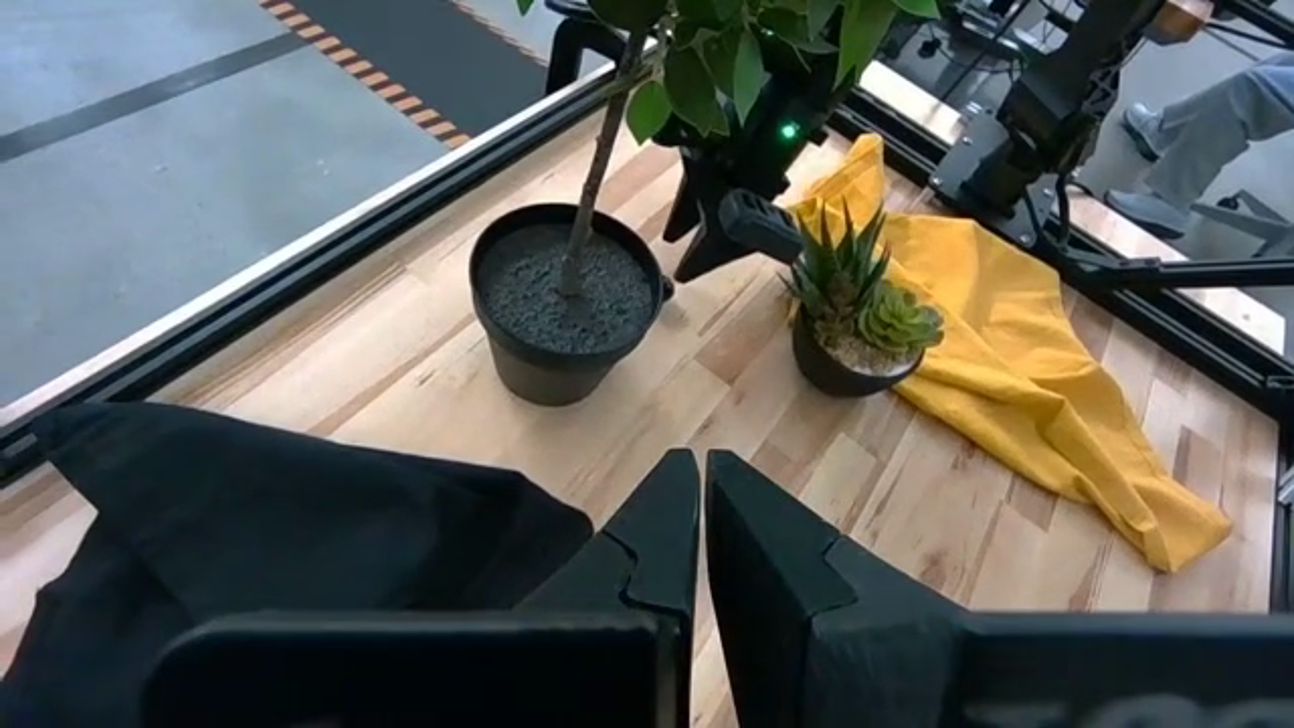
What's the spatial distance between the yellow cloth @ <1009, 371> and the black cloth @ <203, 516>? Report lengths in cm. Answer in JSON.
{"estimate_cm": 61.1}
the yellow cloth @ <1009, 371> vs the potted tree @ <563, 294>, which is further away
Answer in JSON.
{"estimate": "yellow cloth"}
